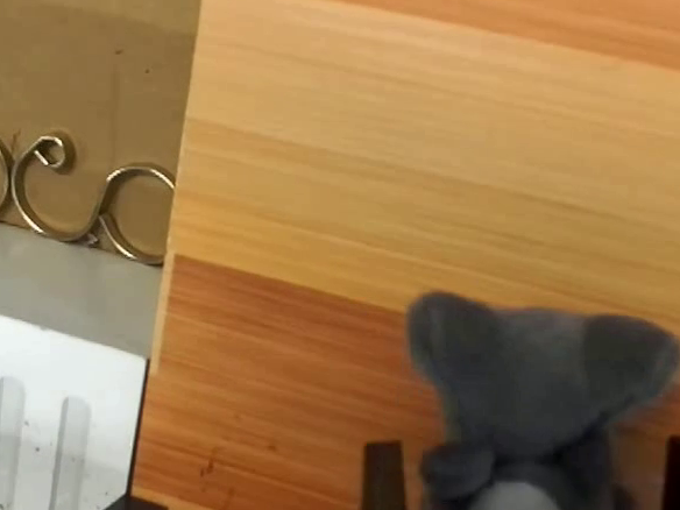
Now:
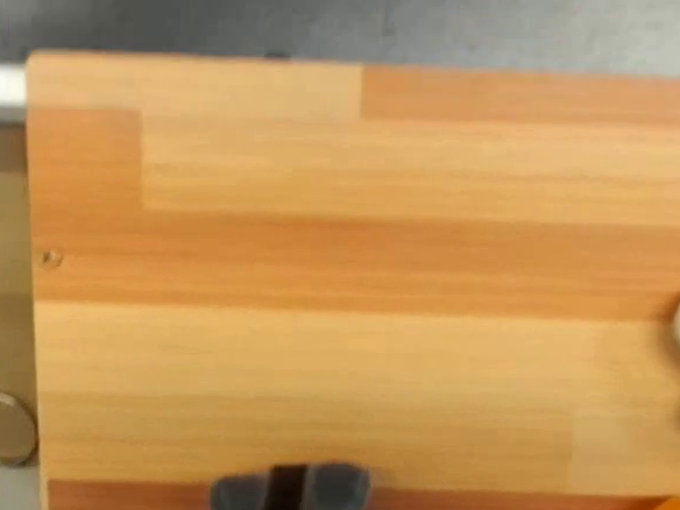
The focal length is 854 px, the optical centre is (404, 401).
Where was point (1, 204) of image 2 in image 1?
out of view
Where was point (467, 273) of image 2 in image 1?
out of view
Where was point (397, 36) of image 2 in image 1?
out of view
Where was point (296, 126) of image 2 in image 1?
out of view
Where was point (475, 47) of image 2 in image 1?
out of view
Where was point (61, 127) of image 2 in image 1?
out of view
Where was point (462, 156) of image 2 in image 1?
out of view
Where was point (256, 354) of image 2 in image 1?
[524, 120]
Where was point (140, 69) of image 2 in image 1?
out of view
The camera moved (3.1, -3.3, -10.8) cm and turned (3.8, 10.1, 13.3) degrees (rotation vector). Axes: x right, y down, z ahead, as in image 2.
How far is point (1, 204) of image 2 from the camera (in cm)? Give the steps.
In image 1: out of view, so can't triangulate
Estimated depth ≈ 37.0 cm
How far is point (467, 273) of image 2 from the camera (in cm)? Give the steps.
In image 1: out of view, so can't triangulate
Estimated depth ≈ 29.0 cm
